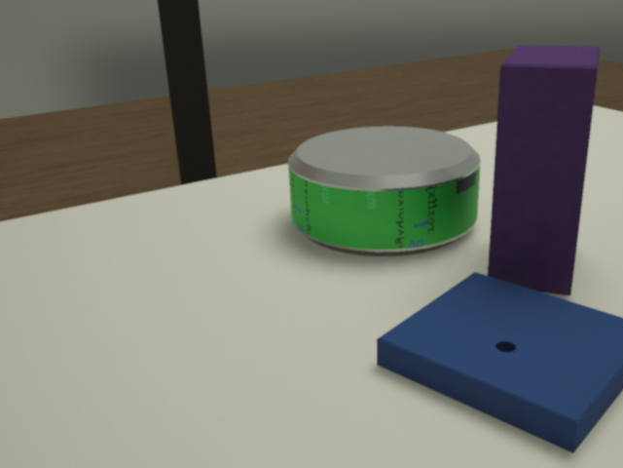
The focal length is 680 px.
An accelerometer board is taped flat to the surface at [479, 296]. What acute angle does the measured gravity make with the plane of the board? 90°
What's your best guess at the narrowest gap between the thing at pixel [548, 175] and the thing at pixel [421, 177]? 1.3 centimetres
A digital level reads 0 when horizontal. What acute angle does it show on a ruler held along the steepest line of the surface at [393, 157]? 0°
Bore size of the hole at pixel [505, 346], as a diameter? 0.6 centimetres
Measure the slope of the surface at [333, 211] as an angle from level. 90°
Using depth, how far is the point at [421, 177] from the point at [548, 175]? 5.3 centimetres
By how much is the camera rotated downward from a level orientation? 23°
